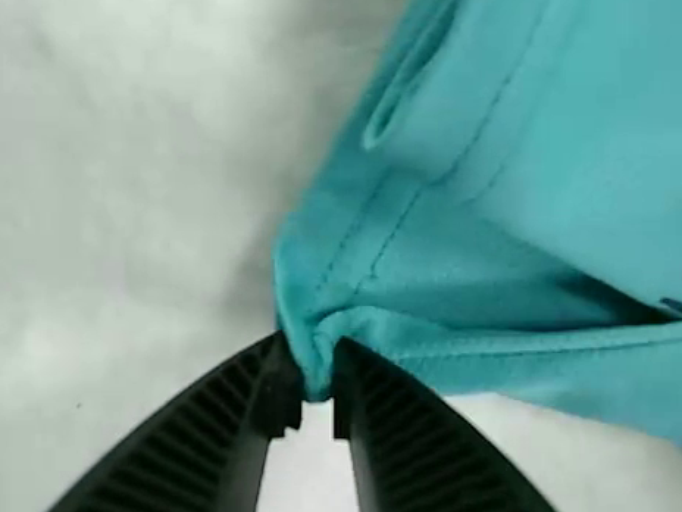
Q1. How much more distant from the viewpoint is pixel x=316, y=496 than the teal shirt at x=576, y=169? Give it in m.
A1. 0.047

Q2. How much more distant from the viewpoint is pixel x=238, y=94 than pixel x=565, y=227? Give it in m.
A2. 0.023

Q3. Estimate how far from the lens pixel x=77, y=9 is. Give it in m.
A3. 0.120

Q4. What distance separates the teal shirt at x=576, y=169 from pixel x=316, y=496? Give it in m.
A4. 0.090

